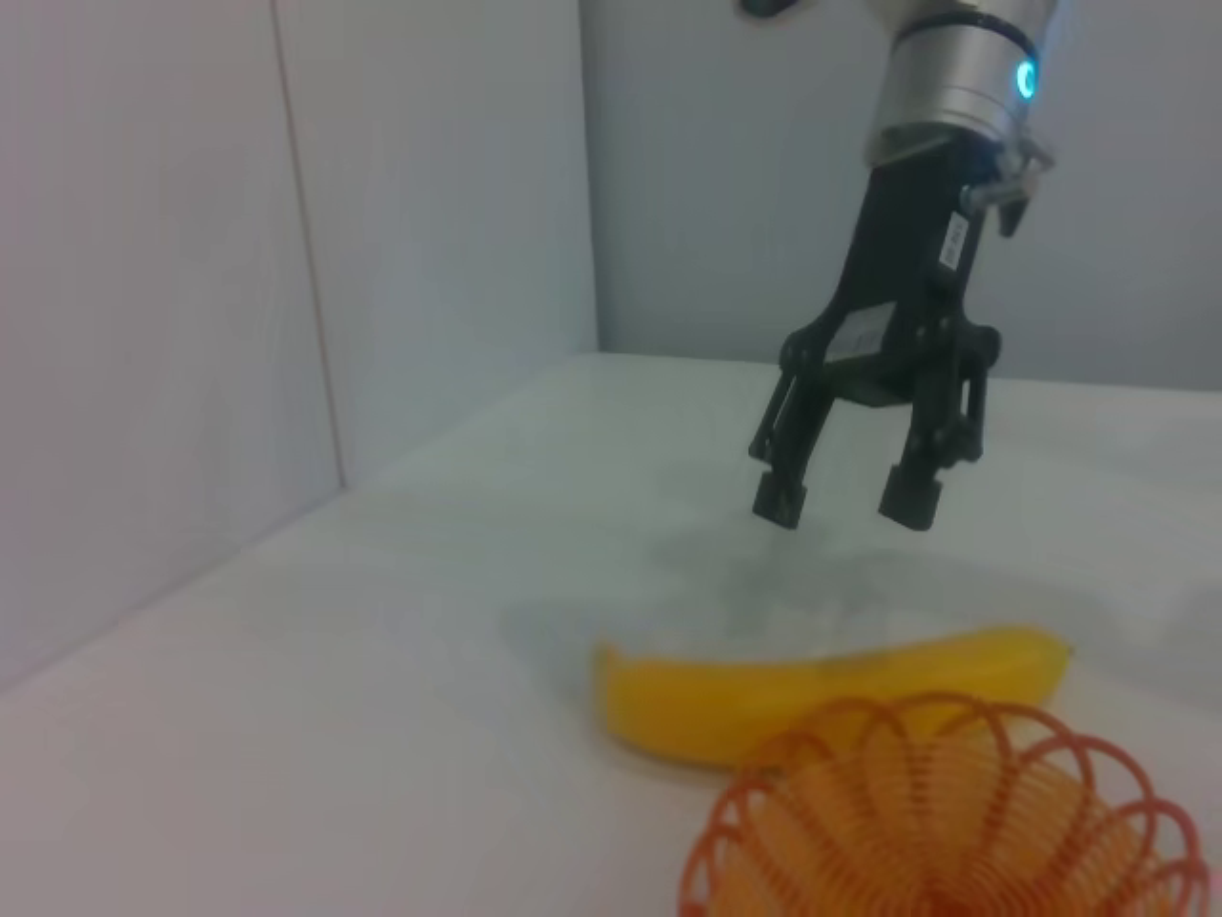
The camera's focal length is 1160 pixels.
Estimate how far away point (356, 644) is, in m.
0.531
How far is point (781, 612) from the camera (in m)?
0.537
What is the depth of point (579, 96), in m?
0.950
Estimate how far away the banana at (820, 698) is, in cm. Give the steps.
Actual size ≈ 17.4 cm
Opposite edges: (602, 709), (1054, 687)
Apparent size = √((1054 − 602)² + (709 − 687)²) = 453 px
Distance = focal length × actual size ÷ apparent size = 1160 × 17.4 ÷ 453 = 44.6 cm
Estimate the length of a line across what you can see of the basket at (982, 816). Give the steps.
Actual size ≈ 12.7 cm
Opposite edges: (714, 806), (1170, 803)
Apparent size = √((1170 − 714)² + (806 − 803)²) = 456 px
